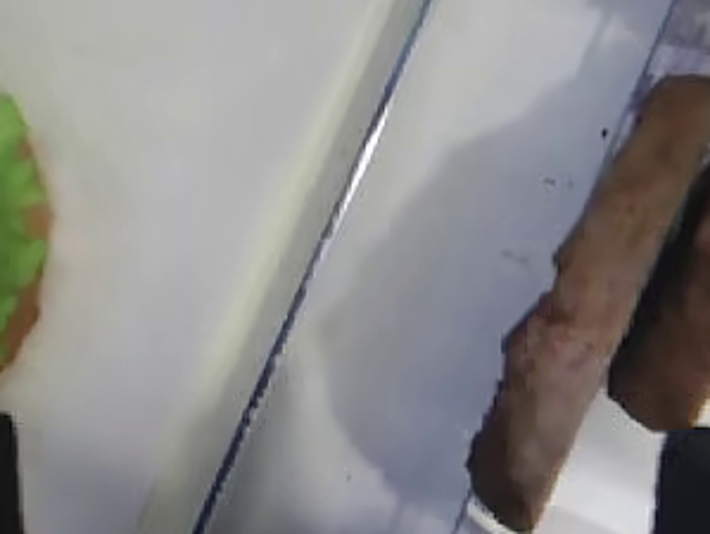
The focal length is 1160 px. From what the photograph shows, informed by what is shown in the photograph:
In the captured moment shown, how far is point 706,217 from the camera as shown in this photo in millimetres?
176

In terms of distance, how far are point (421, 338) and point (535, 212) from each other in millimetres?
40

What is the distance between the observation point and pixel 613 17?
277mm

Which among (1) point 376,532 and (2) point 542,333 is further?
(1) point 376,532

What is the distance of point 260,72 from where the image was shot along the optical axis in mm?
289

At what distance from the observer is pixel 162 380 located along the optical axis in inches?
11.22

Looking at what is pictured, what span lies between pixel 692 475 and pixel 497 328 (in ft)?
0.542

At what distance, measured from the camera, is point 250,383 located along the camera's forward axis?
0.282 m

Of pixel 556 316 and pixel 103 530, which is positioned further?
pixel 103 530

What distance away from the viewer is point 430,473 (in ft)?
0.895

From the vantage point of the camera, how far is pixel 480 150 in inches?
10.99

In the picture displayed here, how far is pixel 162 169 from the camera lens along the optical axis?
291 millimetres

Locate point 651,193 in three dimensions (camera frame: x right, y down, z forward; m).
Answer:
(0.046, -0.011, 0.180)

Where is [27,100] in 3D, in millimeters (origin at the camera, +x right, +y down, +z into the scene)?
(-85, -43, 300)

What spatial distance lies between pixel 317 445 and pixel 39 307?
79 millimetres

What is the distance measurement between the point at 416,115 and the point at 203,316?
7.2 centimetres

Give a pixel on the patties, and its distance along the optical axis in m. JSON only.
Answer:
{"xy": [692, 255], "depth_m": 0.178}
